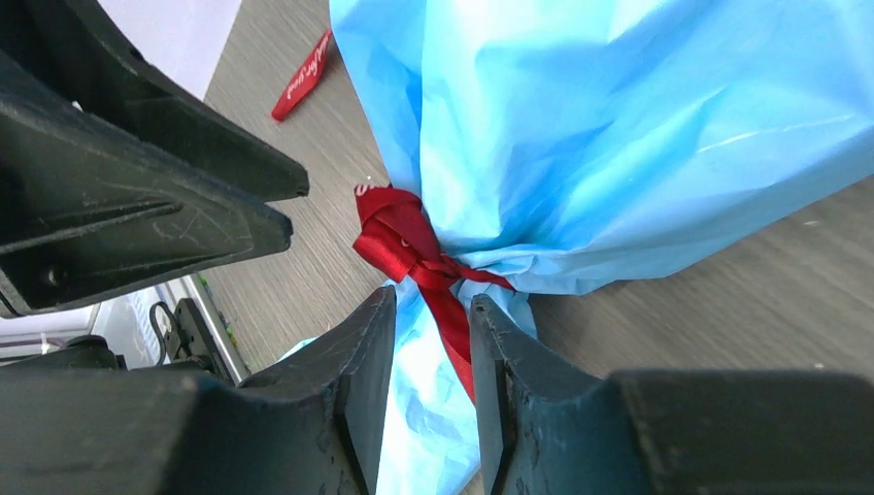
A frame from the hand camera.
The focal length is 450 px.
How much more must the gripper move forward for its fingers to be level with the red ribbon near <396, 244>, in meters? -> roughly 0.036 meters
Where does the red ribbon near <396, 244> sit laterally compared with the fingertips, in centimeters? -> 1.5 centimeters left
